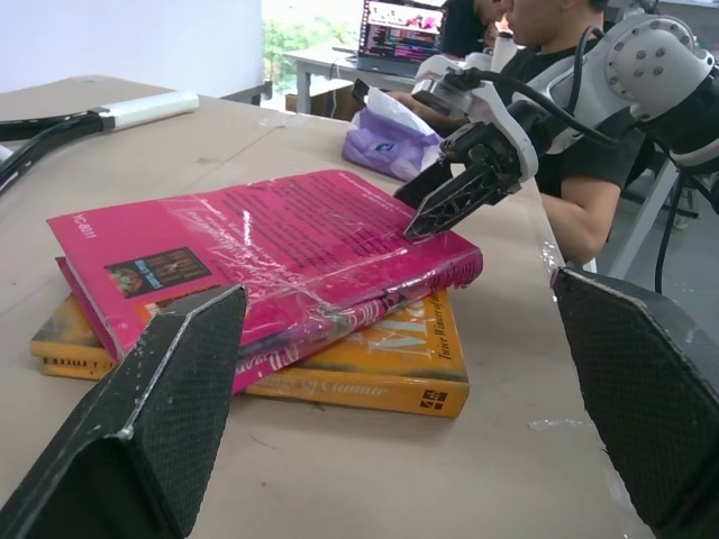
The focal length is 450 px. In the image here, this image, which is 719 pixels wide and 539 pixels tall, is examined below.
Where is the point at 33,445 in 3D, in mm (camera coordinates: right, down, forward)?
(-154, 82, 205)

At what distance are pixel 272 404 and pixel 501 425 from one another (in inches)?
5.02

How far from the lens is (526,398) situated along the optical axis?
0.27 metres

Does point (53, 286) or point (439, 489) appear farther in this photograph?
point (53, 286)

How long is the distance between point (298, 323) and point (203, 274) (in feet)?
0.22

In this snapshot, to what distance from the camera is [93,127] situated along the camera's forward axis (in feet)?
1.78

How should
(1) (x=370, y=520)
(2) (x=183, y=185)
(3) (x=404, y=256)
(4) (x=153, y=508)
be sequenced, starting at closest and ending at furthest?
(4) (x=153, y=508), (1) (x=370, y=520), (3) (x=404, y=256), (2) (x=183, y=185)

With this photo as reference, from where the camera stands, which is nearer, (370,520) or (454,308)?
(370,520)

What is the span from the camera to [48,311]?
28.1 cm

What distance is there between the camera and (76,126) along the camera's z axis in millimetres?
523

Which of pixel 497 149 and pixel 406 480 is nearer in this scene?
pixel 406 480

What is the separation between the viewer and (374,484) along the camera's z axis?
207 mm

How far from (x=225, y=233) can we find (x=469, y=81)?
0.613 ft

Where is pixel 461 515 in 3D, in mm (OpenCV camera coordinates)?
(45, 111, 199)

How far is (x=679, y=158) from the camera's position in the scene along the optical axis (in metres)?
0.32

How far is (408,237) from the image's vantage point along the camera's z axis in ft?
0.99

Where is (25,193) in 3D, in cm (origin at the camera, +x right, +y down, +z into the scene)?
(-31.1, -7.3, 40.4)

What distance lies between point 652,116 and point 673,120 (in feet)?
0.04

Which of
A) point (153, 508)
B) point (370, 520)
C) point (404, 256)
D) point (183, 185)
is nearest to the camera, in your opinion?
point (153, 508)

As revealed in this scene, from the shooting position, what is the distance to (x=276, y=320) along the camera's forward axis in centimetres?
21.9

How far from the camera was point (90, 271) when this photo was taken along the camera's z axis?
0.772ft

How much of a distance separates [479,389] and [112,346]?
0.20 m

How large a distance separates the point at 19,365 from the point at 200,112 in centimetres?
54.6
